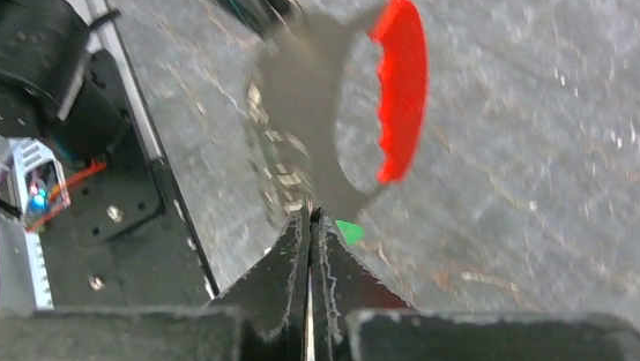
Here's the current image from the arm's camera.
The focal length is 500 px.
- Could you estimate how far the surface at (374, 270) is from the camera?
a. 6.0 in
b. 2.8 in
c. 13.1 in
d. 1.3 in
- c
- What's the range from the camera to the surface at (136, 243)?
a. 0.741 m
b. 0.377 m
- b
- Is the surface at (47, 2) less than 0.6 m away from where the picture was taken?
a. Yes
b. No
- a
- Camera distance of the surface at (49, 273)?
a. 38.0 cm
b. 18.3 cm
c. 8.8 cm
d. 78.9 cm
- a
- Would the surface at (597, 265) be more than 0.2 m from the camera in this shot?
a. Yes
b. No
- a
